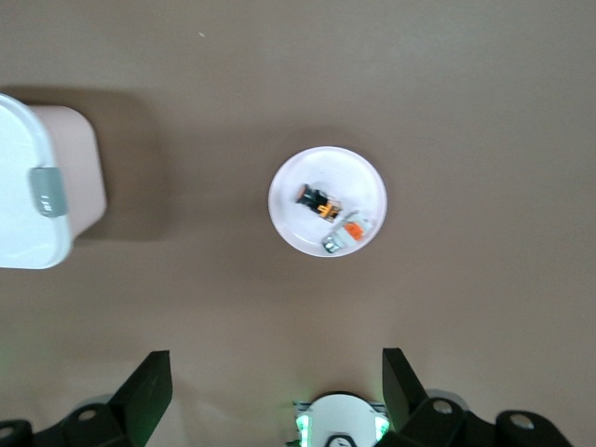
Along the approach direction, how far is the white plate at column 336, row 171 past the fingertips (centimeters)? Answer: Around 41.2 cm.
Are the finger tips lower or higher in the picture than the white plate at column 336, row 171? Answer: Lower.
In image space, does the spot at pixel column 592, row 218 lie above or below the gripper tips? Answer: Above.
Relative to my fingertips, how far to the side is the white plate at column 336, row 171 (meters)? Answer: 0.071 m to the right.
